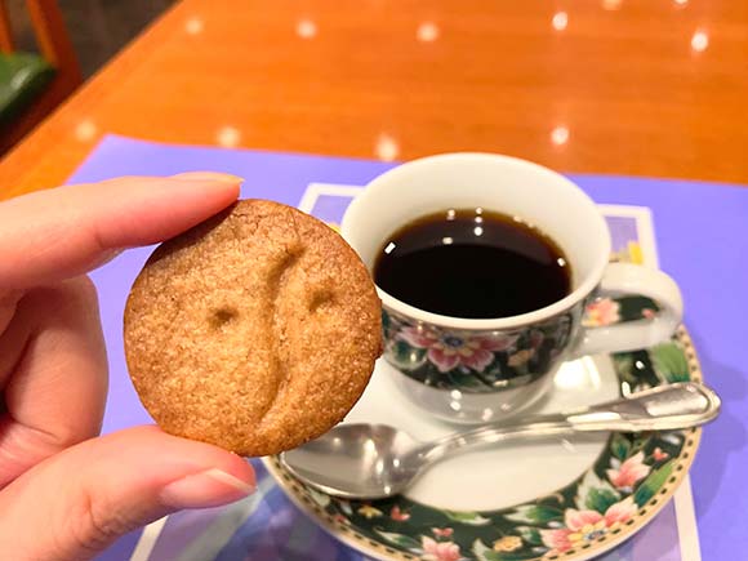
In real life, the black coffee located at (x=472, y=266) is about 60 mm long.
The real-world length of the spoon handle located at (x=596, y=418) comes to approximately 85 mm.
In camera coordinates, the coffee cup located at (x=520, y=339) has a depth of 295 mm.
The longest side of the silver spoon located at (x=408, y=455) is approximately 121 mm.
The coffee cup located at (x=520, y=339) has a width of 77 mm.
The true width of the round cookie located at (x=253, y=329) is 55 mm.
